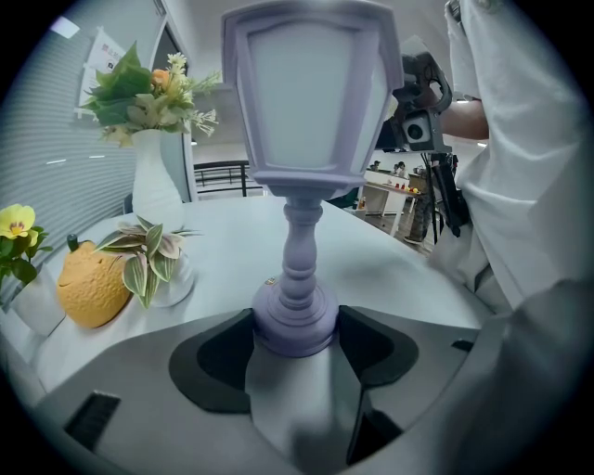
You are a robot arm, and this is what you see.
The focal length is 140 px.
[request] Estimate the camera's range to the small lilac lantern-shaped lamp located at (303, 139). Answer in meters.
[reply] 0.036m
[request] Does the camera see the surface at (261, 250) at a greater distance than the surface at (226, 187)?
[reply] no
[request] how far is it the small lilac lantern-shaped lamp located at (303, 139) to the surface at (226, 154)
Answer in meters.
[reply] 3.508m
[request] Give me the depth of the surface at (256, 267). Answer in meters.
[reply] 0.170m
[request] Is the surface at (310, 308) at a shallower depth than the surface at (167, 217)?
[reply] yes
